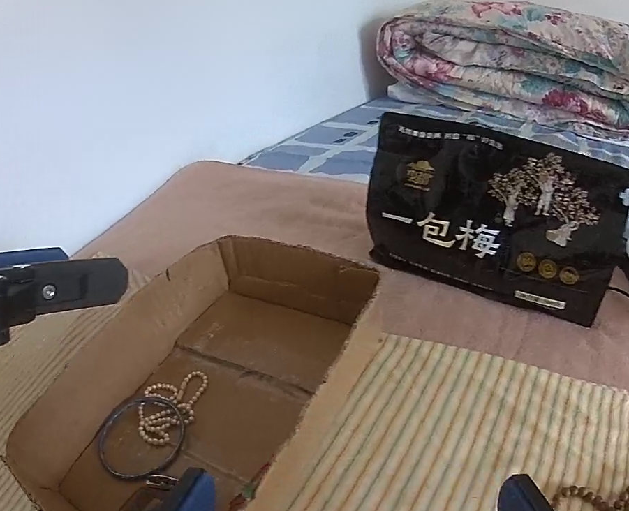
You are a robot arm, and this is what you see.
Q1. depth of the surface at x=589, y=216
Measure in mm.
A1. 309 millimeters

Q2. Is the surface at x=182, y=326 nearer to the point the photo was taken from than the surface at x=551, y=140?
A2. yes

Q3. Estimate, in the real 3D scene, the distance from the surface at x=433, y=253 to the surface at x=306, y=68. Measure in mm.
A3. 688 millimeters

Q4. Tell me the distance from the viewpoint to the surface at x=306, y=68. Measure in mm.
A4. 917 millimeters

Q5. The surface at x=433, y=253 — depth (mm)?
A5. 395 millimeters

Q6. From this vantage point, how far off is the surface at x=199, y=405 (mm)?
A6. 296 millimeters

